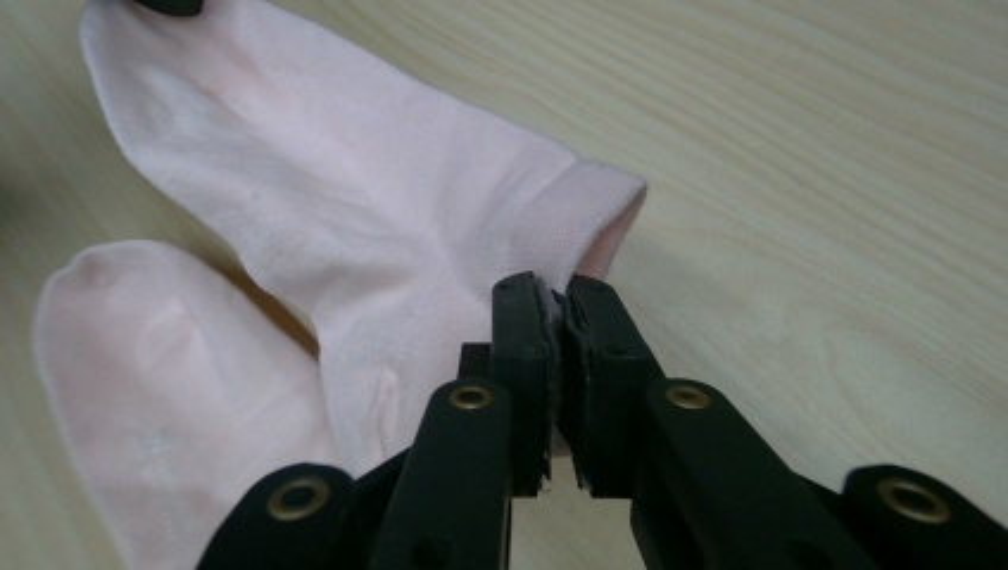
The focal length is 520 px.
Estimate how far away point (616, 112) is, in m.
0.207
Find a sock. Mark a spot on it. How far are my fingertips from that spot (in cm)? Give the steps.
Where the fingertips would meet: pixel (544, 314), depth ≈ 11.2 cm
Sock: pixel (184, 385), depth ≈ 18.6 cm
Ahead = object depth - fingertip depth = 18.6 - 11.2 = 7.4 cm
Right of the fingertips ≈ -12.4 cm
Down from the fingertips ≈ 3.0 cm
Total distance = √(ahead² + right² + down²) = √(7.4² + (-12.4)² + 3.0²) = 14.7 cm
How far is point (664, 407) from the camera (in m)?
0.068
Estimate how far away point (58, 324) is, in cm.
20.4
